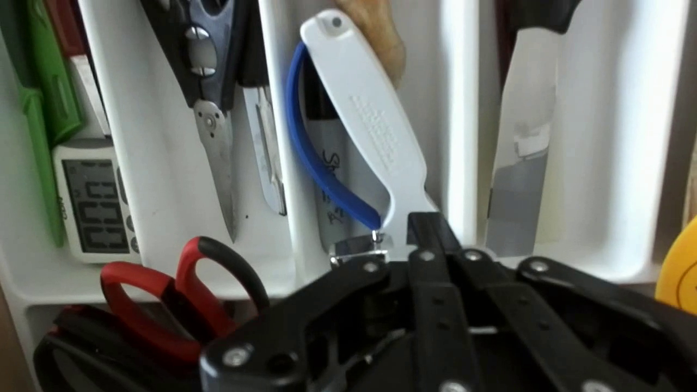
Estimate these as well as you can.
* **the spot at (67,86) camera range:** 24.5 centimetres
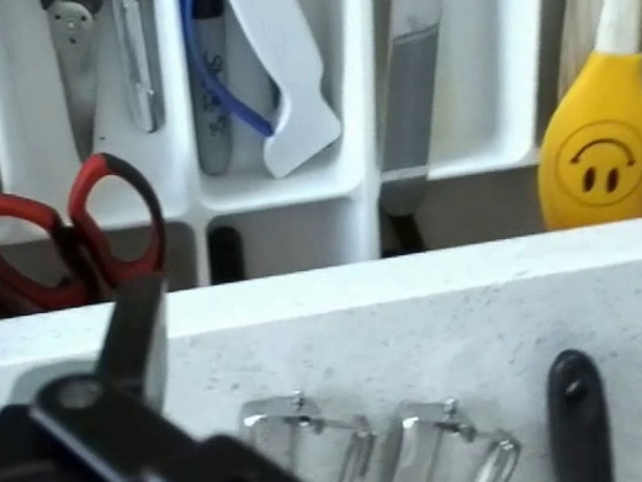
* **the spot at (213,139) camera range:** 49.2 centimetres
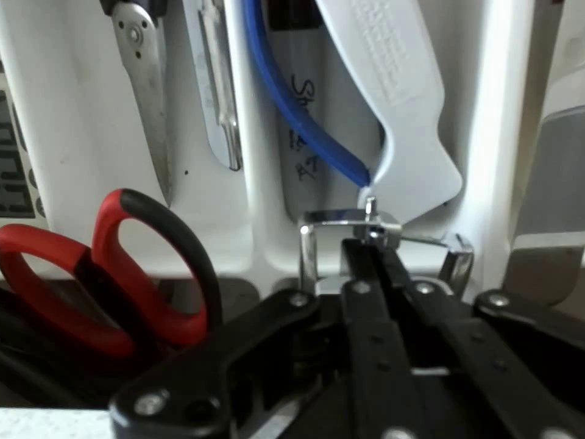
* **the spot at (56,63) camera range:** 19.2 centimetres
